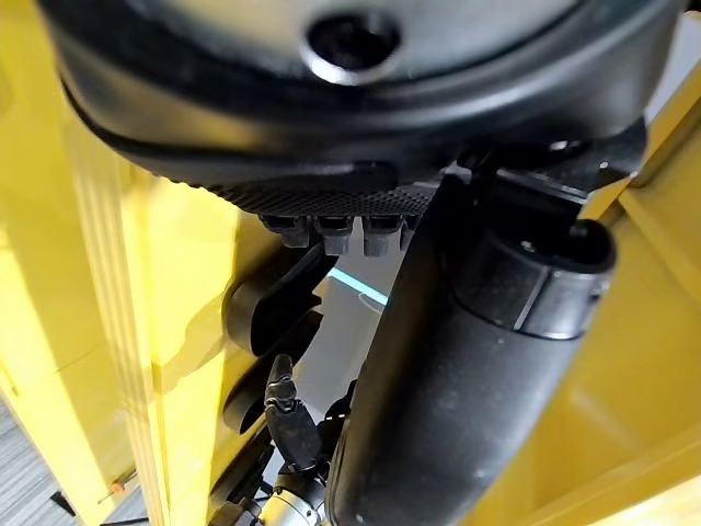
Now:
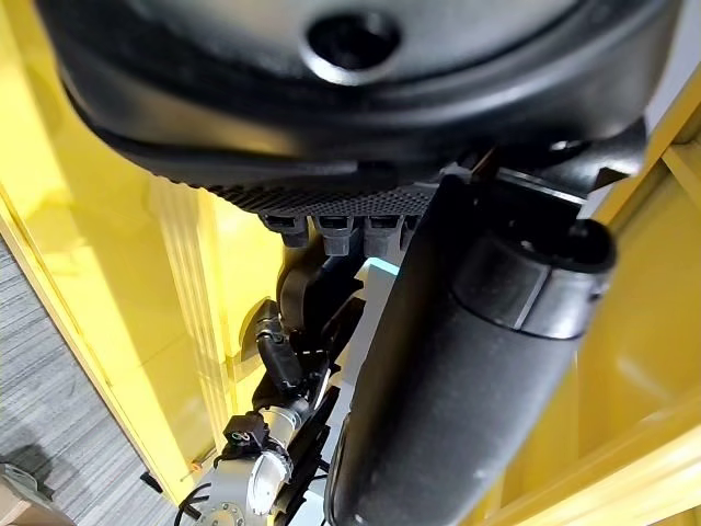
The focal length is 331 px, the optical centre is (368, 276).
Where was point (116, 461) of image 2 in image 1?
[22, 479]
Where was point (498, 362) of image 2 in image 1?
on the gripper
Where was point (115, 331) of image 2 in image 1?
[28, 330]
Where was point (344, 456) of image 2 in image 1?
on the gripper
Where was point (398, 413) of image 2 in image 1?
on the gripper
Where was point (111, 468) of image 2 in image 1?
[15, 486]
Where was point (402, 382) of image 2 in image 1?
on the gripper
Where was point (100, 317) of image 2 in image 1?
[10, 312]
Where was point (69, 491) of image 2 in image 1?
out of view
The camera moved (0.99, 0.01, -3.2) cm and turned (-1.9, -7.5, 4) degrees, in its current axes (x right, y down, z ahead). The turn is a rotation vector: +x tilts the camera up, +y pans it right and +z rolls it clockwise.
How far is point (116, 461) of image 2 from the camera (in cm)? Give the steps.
In image 1: (22, 479)
Lens distortion: too large to triangulate
Depth by eye: about 109.0 cm
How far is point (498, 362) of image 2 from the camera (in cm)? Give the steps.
In image 1: it moves with the camera, so can't triangulate
Depth by eye: about 5.4 cm
